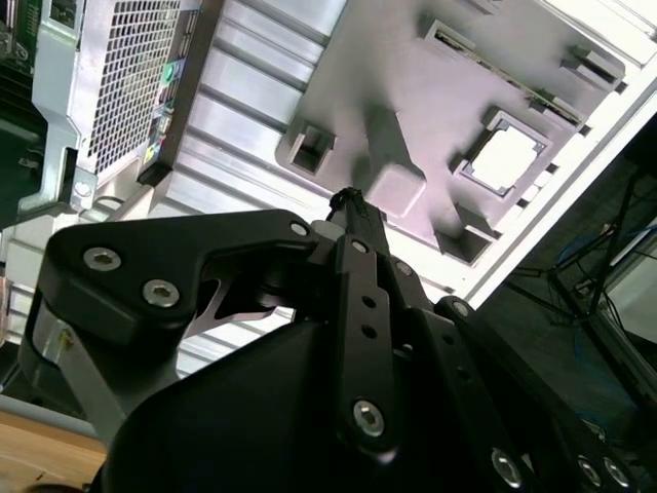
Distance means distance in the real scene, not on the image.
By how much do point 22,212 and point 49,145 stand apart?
5.0cm

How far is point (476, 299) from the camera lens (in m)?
0.449

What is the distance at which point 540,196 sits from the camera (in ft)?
1.255

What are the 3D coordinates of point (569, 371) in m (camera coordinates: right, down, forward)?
(0.992, 0.524, 1.649)

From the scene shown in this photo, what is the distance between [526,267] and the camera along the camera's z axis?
1.405 meters

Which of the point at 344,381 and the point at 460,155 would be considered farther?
the point at 460,155

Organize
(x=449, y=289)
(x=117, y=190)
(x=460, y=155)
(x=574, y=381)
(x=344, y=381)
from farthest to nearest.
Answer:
(x=574, y=381) > (x=449, y=289) > (x=460, y=155) > (x=117, y=190) > (x=344, y=381)

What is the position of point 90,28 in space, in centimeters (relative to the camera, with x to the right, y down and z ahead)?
(-10.5, -9.5, 17.8)

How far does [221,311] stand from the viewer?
4.21 inches

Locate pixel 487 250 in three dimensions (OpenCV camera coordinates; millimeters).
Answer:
(143, 6, 363)

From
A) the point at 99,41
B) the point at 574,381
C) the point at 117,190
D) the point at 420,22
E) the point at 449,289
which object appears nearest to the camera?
the point at 99,41

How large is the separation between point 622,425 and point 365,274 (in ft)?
7.577

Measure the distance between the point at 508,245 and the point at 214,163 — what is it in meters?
0.303

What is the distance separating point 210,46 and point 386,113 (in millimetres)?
149

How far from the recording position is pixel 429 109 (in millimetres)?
340

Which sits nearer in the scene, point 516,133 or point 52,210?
point 52,210

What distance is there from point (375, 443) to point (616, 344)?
3.944 feet

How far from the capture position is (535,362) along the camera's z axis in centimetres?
163.0

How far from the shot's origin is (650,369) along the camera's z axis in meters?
1.047

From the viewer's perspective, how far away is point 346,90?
1.101 ft

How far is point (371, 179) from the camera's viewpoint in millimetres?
241

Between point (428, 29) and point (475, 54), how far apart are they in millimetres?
42

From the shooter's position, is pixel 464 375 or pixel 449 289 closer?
pixel 464 375
